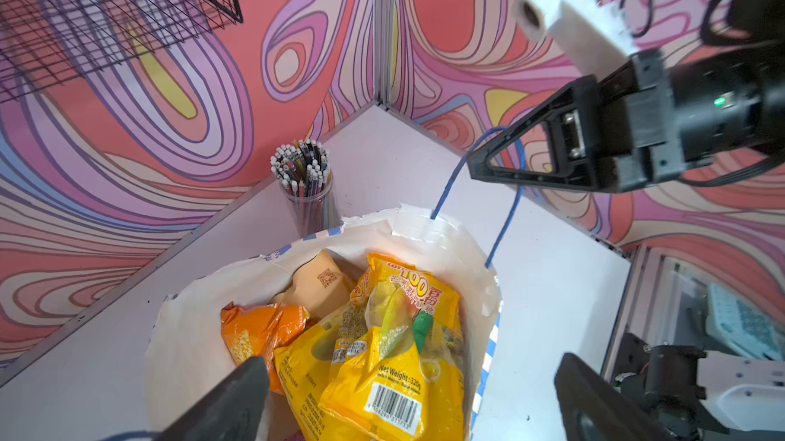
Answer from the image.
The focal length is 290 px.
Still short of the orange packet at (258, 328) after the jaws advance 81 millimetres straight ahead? Yes
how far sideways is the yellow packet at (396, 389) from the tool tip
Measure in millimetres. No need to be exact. My estimate is 6 millimetres to the left.
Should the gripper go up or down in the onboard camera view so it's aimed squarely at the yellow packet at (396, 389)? Down, toward the yellow packet at (396, 389).
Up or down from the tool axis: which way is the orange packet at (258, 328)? Move down.
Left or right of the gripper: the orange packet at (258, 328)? Going by the photo, left.
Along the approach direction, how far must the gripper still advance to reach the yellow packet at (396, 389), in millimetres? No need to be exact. Roughly 96 millimetres.
